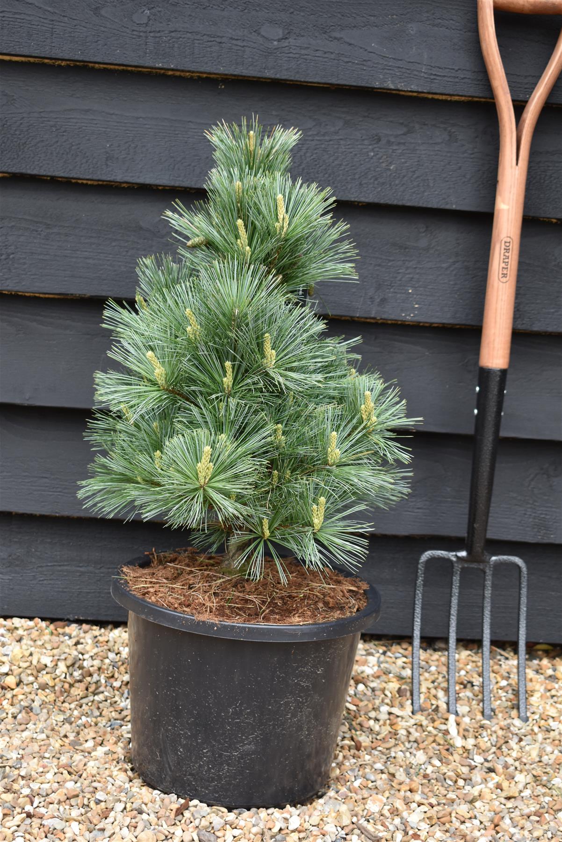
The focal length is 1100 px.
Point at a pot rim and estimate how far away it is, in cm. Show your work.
Location: (247, 629)
Endpoints: (113, 598), (373, 621)
Apparent span = √((373 − 113)² + (621 − 598)²) = 261 px
Actual span ≈ 30.0 cm
Distance = focal length × actual span / apparent span = 1100 × 30.0 / 261 = 126.4 cm
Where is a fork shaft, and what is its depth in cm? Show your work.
Location: (485, 456)
Endpoints: (474, 559), (493, 369)
Apparent span = √((493 − 474)² + (559 − 369)²) = 191 px
Actual span ≈ 26.7 cm
Distance = focal length × actual span / apparent span = 1100 × 26.7 / 191 = 153.8 cm
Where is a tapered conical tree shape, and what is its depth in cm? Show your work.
Location: (247, 377)
Endpoints: (234, 128), (254, 576)
Apparent span = √((254 − 234)² + (576 − 128)²) = 448 px
Actual span ≈ 53.4 cm
Distance = focal length × actual span / apparent span = 1100 × 53.4 / 448 = 131.1 cm
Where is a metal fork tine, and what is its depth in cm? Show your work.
Location: (522, 641)
Endpoints: (521, 560), (522, 722)
Apparent span = √((522 − 521)² + (722 − 560)²) = 162 px
Actual span ≈ 23.5 cm
Distance = focal length × actual span / apparent span = 1100 × 23.5 / 162 = 159.6 cm
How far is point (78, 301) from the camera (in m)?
1.589
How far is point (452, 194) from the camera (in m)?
1.576
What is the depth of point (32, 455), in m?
1.620
